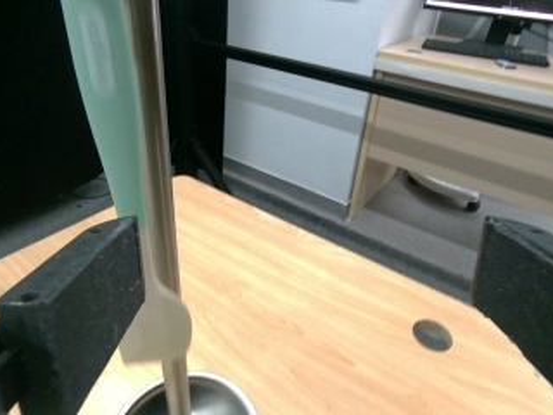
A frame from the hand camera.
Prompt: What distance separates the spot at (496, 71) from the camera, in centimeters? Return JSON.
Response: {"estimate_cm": 118.9}

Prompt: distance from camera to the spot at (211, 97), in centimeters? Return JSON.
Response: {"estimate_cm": 153.8}

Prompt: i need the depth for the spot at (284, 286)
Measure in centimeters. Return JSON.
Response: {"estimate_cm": 53.2}

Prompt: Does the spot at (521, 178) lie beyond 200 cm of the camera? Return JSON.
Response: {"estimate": false}

